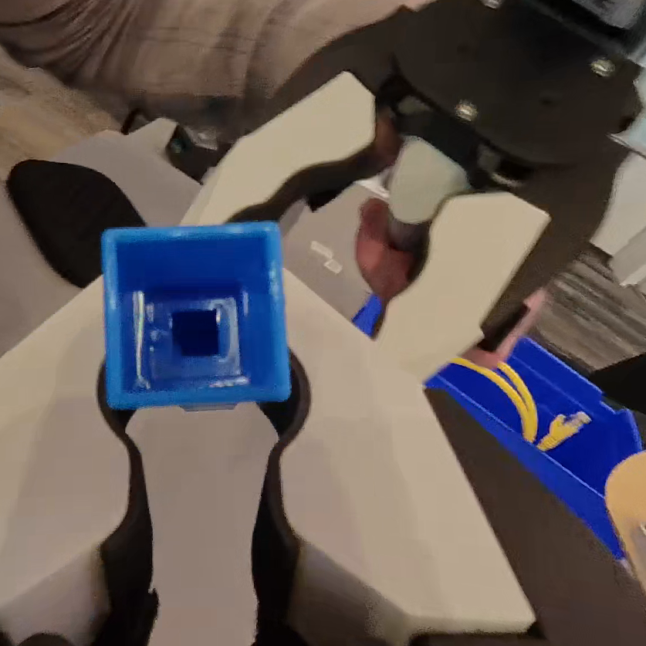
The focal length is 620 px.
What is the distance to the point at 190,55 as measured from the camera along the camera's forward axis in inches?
13.35

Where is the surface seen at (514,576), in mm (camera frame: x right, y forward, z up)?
(19, 73, -27)

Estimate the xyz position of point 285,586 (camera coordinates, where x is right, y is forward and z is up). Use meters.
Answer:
(-0.005, 0.073, -0.031)

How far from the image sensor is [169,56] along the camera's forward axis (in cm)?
34.4

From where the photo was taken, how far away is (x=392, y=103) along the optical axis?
21.9 cm

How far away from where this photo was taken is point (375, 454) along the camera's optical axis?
8.5 cm

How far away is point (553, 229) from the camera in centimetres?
19.6

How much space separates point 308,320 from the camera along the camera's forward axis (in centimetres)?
11.0

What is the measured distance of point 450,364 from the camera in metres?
0.72

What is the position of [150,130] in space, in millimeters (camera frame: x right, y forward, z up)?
(-277, 941, 304)

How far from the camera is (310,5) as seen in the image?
12.36 inches

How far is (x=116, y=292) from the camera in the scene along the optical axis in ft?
0.26
